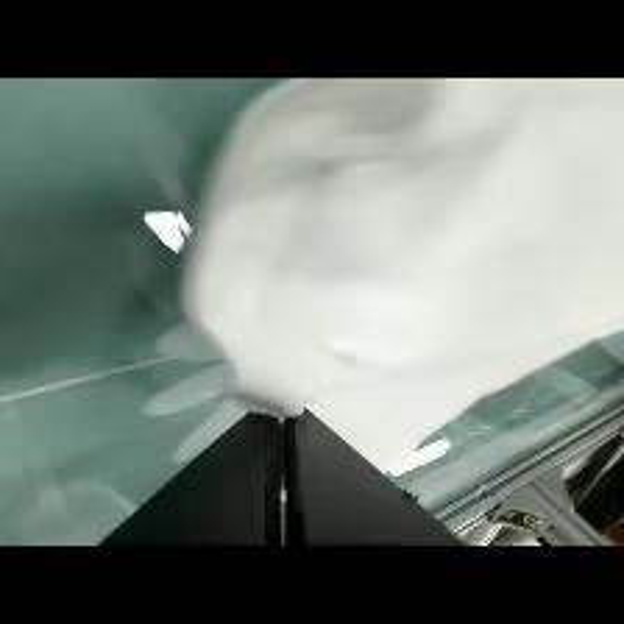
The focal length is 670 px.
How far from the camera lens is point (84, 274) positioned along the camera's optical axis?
0.14 metres

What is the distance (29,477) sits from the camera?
172mm

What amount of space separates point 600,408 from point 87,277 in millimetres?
484

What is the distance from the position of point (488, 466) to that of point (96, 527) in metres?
0.30

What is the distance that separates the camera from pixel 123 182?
132mm

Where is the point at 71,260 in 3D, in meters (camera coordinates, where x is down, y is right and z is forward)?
(-0.013, -0.045, 0.137)

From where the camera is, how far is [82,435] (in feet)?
0.57

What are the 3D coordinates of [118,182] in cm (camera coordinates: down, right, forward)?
(-2.8, -3.4, 13.2)

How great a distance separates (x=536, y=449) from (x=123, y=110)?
17.11 inches

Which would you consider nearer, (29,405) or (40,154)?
(40,154)

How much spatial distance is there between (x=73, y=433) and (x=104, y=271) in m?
0.05

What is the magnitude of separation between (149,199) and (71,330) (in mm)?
35

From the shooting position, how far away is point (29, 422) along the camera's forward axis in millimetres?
159

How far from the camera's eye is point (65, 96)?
114 mm

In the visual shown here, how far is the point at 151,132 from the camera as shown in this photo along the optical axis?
0.423ft

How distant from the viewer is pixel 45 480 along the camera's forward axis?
0.18 m

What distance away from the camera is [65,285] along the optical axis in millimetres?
140

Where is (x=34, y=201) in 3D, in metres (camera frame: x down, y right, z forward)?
(-0.022, -0.047, 0.123)
